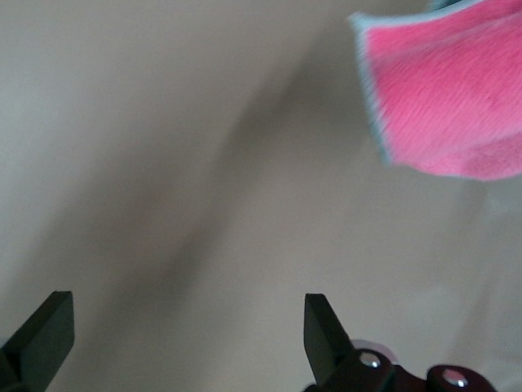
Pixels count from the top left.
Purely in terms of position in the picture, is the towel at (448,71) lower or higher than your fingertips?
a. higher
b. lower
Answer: a. higher
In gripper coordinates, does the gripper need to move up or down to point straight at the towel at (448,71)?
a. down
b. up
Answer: b. up
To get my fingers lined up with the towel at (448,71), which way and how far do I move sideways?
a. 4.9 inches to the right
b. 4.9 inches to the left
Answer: a. 4.9 inches to the right
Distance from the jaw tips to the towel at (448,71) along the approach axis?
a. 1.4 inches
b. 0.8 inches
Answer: a. 1.4 inches
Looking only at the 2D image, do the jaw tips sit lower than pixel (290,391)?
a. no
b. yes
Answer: a. no
